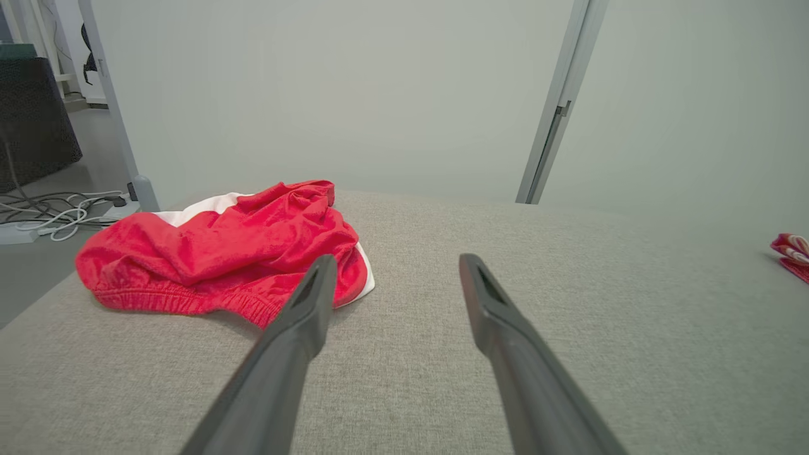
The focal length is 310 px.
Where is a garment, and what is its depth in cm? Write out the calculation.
Pixel: (209, 258)
Opposite edges: (93, 293), (358, 236)
Span in pixels = √((358 - 93)² + (293 - 236)²) = 271 px
True span ≈ 21.1 cm
Depth = focal length × true span / span in pixels = 310 × 21.1 / 271 = 24.1 cm
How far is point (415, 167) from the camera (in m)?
0.777
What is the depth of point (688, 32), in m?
0.618
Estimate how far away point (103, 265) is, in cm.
24.5
